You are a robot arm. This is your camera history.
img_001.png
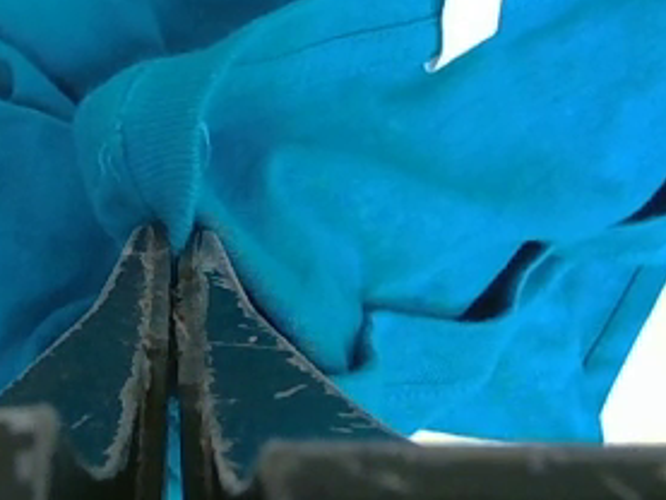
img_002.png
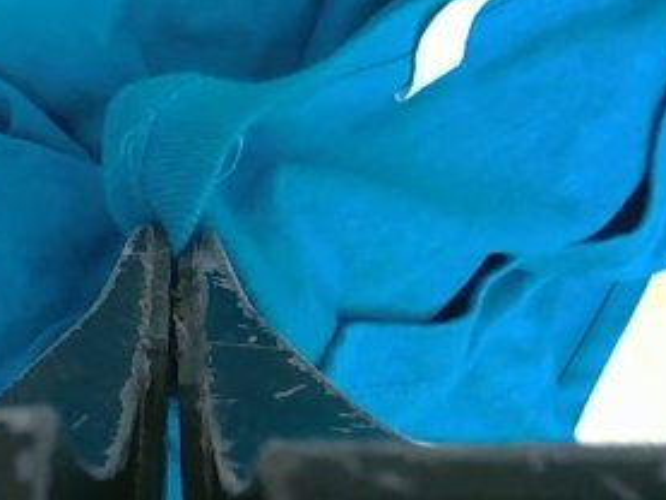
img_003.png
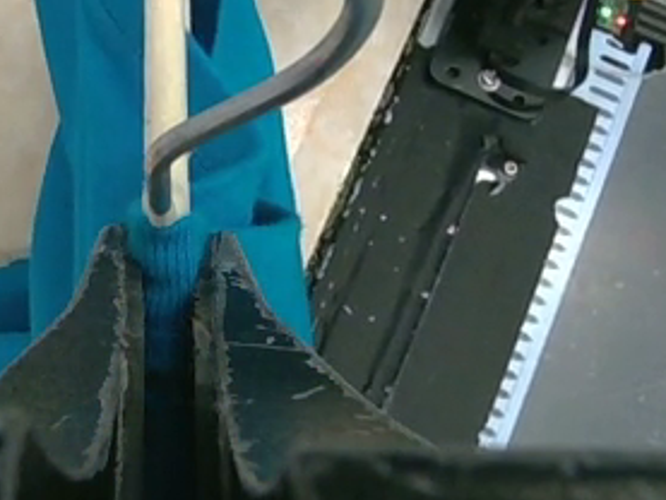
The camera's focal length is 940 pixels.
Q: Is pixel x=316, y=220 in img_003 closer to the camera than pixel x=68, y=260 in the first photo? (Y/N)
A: N
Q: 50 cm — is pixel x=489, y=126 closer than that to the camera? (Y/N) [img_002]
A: Y
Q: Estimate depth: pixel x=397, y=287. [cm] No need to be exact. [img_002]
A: about 23 cm
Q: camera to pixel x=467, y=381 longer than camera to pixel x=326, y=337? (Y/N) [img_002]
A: Y
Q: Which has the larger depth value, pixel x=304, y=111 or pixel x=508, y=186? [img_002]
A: pixel x=508, y=186
